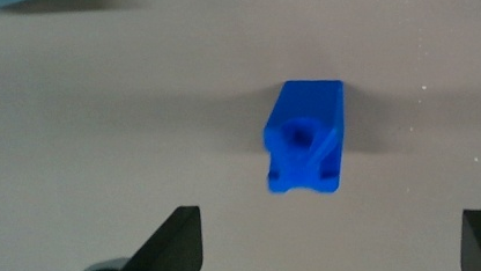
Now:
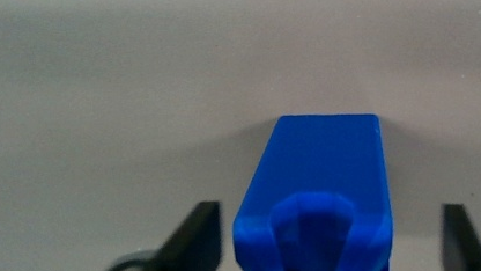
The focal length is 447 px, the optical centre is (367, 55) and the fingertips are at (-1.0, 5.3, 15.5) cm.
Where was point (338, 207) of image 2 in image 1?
[313, 125]
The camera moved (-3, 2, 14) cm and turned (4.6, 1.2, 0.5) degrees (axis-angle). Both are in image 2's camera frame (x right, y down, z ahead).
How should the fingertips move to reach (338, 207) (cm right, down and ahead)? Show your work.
Same point in image 1: (313, 125)
Lens distortion: small
Corrected for the turn = (313, 125) rotated by (-4.6, -1.2, -0.5) degrees = (303, 163)
Shift in y = 163 - 207 = -44 px
Pixels from centre = 163 - 55 = 108 px
Depth = (focal length * move down - pixels from centre * move ahead) / shift = (447 * 2 - 108 * 14) / (-44) = (894 - 1512) / (-44) = -618 / (-44) = 14.0 cm
Right of the camera = (x - centre x) * depth / focal length = (338 - 367) * 14.0 / 447 = -0.9 cm
Down from the camera = (y - centre y) * depth / focal length = (207 - 55) * 14.0 / 447 = 4.8 cm
From the fingertips = (right, down, depth) - fingertips = (-0.9, 4.8, 14.0) - (-1.0, 5.3, 15.5) = (0.1, -0.5, -1.5) cm
If I closed now, would that point be between the fingertips? yes
